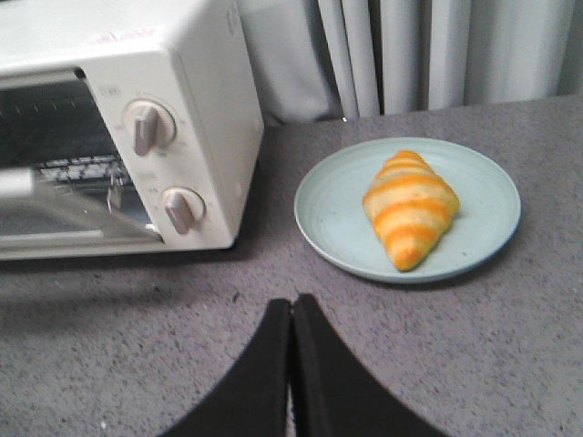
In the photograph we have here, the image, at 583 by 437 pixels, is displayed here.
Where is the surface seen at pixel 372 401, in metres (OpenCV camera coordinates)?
(0.012, 0.029, 0.069)

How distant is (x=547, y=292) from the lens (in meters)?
0.341

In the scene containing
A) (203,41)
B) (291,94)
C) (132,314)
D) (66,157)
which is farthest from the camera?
(291,94)

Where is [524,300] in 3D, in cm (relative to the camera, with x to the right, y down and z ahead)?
(17.2, 6.9, 33.8)

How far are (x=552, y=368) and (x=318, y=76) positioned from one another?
17.34 inches

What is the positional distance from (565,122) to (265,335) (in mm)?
548

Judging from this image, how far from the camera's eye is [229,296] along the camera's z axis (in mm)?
389

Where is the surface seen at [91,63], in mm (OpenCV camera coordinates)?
(-137, -98, 302)

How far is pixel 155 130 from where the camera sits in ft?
1.052

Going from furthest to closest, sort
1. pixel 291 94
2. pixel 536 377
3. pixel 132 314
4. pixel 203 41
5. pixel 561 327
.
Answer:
1. pixel 291 94
2. pixel 132 314
3. pixel 203 41
4. pixel 561 327
5. pixel 536 377

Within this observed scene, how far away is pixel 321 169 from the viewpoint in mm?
475

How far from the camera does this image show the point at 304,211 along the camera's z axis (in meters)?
0.434

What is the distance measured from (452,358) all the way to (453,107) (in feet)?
1.238

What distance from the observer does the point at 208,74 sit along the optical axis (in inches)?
14.15

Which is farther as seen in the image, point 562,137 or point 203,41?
point 562,137

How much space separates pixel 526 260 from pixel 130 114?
0.329 metres

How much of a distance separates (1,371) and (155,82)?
0.264 metres

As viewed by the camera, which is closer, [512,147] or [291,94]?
[512,147]

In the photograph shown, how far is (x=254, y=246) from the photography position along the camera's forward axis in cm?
43.5

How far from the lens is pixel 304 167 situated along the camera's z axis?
21.02 inches

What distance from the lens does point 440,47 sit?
1.806ft

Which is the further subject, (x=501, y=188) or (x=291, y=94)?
(x=291, y=94)
